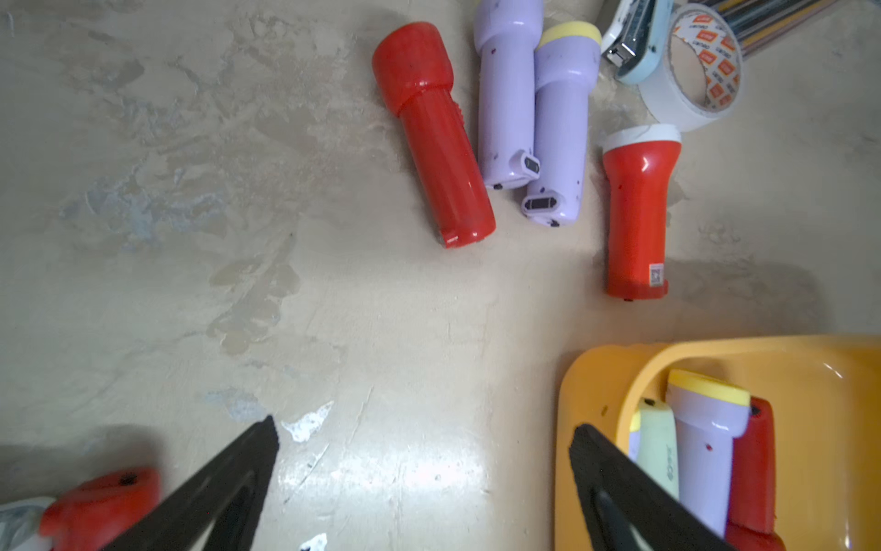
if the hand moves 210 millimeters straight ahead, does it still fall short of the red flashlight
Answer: no
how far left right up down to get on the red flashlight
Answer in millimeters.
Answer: 3 millimeters right; 69 millimeters up
